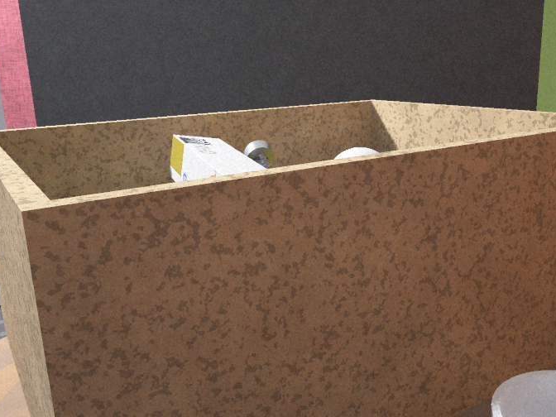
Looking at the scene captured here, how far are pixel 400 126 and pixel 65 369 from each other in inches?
17.83

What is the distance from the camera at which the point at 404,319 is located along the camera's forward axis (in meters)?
0.311

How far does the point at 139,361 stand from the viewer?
9.34 inches

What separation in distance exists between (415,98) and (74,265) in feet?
2.497

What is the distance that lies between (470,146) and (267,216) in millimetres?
130

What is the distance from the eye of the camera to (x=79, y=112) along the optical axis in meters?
1.025

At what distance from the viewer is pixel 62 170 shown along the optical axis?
0.485m

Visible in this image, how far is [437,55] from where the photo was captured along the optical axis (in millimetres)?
868

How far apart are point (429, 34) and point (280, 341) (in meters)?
0.715

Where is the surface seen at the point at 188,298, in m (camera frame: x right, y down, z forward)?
(-0.038, 0.038, 0.243)

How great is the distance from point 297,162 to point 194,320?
37.0 centimetres

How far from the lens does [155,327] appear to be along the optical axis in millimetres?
238

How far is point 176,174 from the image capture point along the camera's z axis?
0.474 metres

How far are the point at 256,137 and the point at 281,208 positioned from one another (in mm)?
321

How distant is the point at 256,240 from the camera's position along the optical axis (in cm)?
25.4

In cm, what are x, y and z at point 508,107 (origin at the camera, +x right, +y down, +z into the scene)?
(35.5, -15.5, 86.5)

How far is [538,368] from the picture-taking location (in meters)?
0.389

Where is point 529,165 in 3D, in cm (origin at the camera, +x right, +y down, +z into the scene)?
(15.2, -2.6, 34.0)
